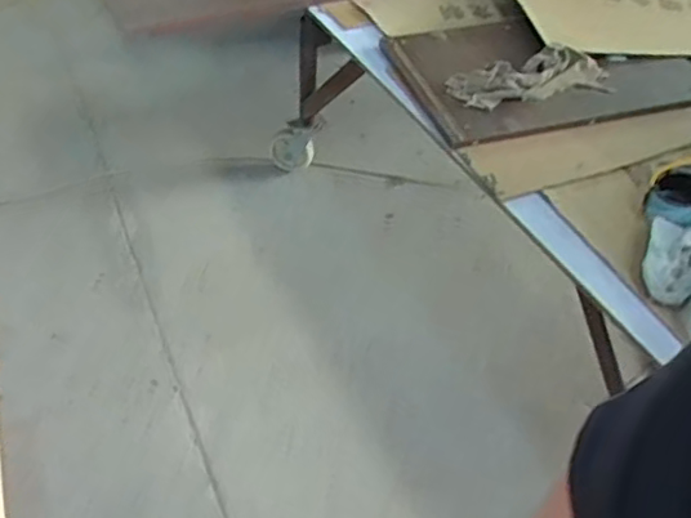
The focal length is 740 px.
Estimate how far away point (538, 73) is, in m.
1.419
